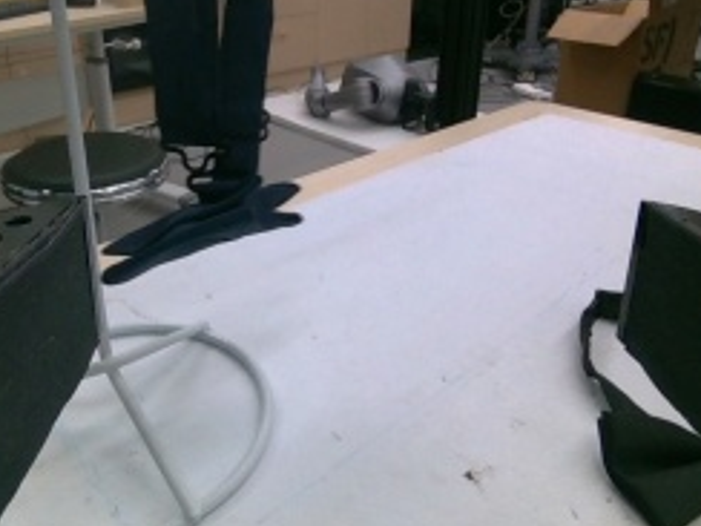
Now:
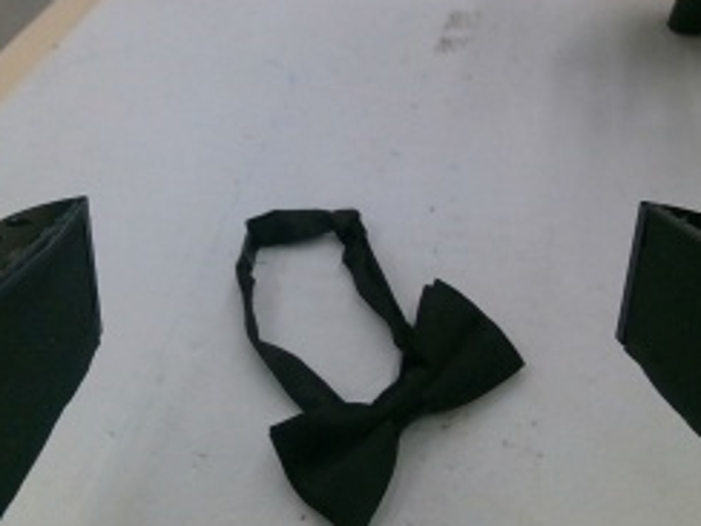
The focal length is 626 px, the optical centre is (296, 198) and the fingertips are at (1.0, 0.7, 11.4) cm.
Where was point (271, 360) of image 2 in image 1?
[604, 386]
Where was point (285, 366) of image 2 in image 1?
[614, 395]
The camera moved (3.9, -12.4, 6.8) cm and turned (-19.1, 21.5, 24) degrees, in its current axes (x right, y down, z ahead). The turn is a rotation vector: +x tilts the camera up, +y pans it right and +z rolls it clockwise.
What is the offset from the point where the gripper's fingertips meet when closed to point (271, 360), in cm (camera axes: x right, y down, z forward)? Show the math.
Same point in image 1: (604, 386)
Lens distortion: small
With the camera's turn undone = (604, 386) rotated by (19.1, -21.5, -24) degrees = (351, 89)
Shift in y = 89 - 360 = -271 px
Pixels from centre = 89 - 198 = -109 px
Depth = (focal length × move down - pixels from centre × move ahead) / shift = (626 × (-12.4) - (-109) × 6.8) / (-271) = (-7762.4 - (-741.2)) / (-271) = -7021.2 / (-271) = 25.9 cm
Right of the camera = (x - centre x) × depth / focal length = (271 - 296) × 25.9 / 626 = -1.0 cm
Down from the camera = (y - centre y) × depth / focal length = (360 - 198) × 25.9 / 626 = 6.7 cm
From the fingertips = (right, down, depth) - fingertips = (-1.0, 6.7, 25.9) - (1.0, 0.7, 11.4) = (-2.0, 6.0, 14.5) cm
Between the fingers? no
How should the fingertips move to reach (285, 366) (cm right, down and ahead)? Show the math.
Same point in image 1: (614, 395)
Lens distortion: small
With the camera's turn undone = (614, 395) rotated by (19.1, -21.5, -24) degrees = (360, 93)
Shift in y = 93 - 366 = -273 px
Pixels from centre = 93 - 198 = -105 px
Depth = (focal length × move down - pixels from centre × move ahead) / shift = (626 × (-12.4) - (-105) × 6.8) / (-273) = (-7762.4 - (-714)) / (-273) = -7048.4 / (-273) = 25.8 cm
Right of the camera = (x - centre x) × depth / focal length = (285 - 296) × 25.8 / 626 = -0.5 cm
Down from the camera = (y - centre y) × depth / focal length = (366 - 198) × 25.8 / 626 = 6.9 cm
From the fingertips = (right, down, depth) - fingertips = (-0.5, 6.9, 25.8) - (1.0, 0.7, 11.4) = (-1.5, 6.2, 14.4) cm
Between the fingers? no
